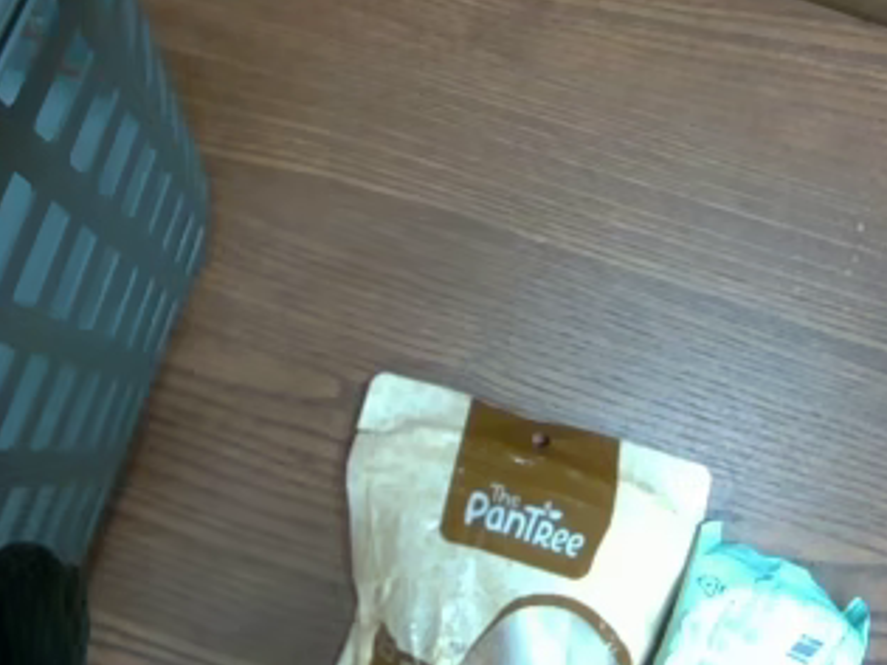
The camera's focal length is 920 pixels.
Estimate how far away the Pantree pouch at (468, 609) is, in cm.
37.7
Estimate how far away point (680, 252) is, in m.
0.430
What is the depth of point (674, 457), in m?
0.408
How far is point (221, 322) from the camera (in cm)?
41.0
